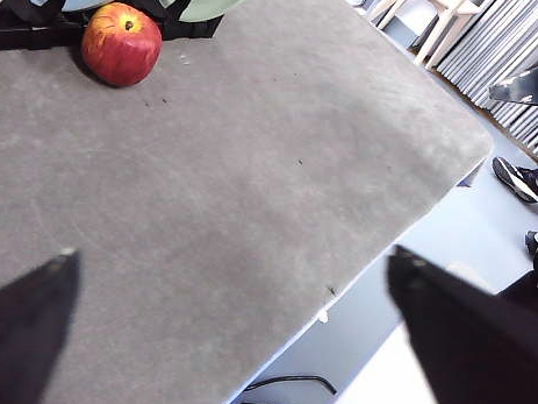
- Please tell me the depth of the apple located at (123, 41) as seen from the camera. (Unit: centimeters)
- Around 47.5 cm
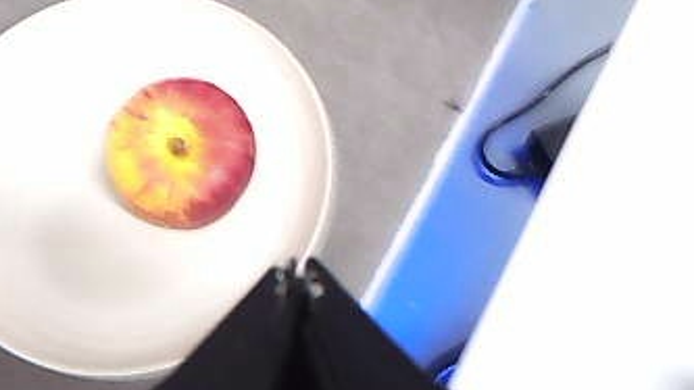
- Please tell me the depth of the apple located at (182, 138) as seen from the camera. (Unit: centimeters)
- Around 47.5 cm
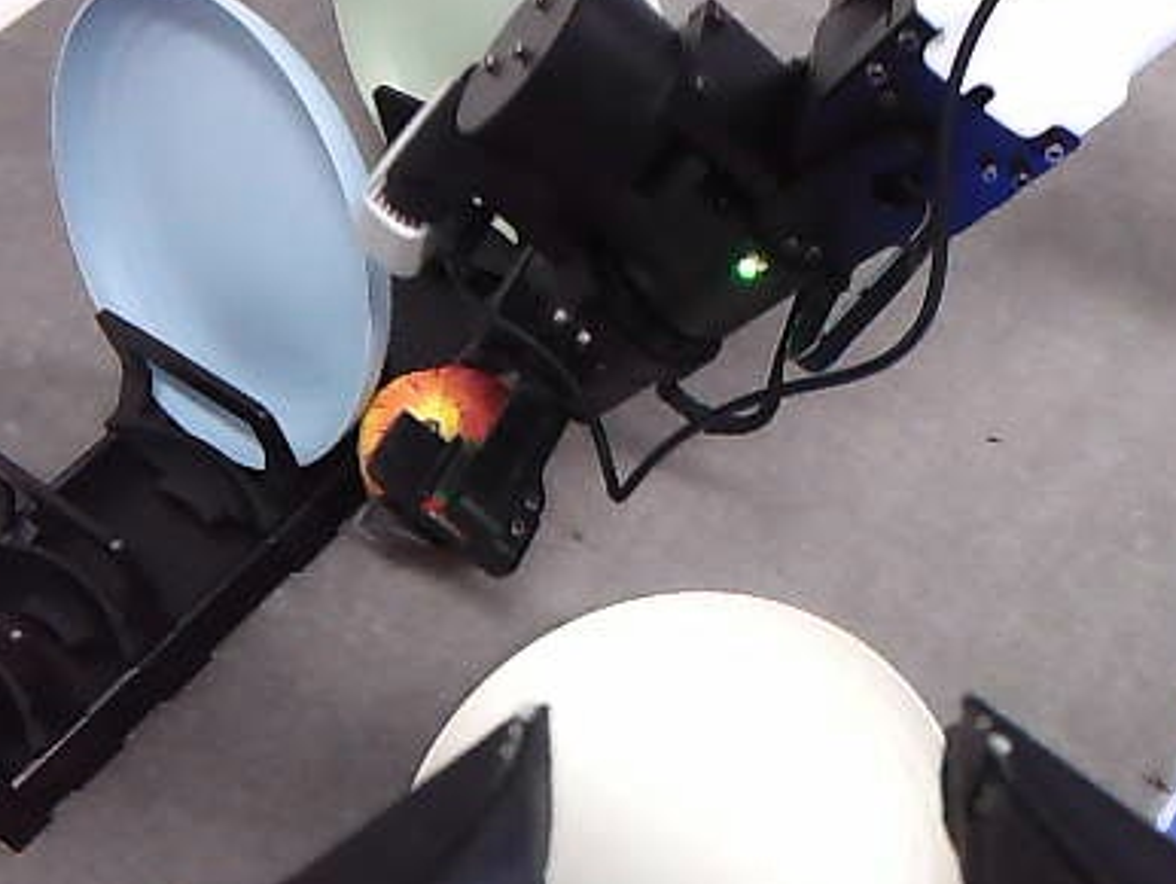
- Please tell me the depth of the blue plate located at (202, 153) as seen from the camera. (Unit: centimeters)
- Around 56.2 cm
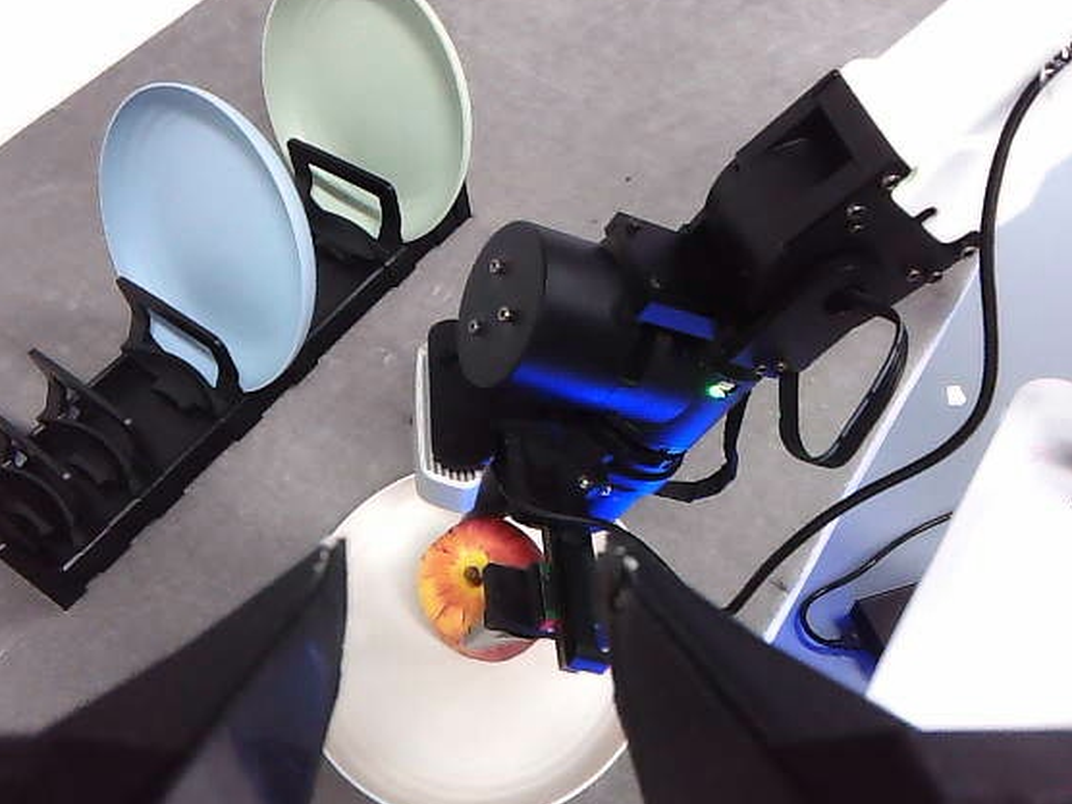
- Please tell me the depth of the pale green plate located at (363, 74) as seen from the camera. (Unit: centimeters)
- Around 63.5 cm
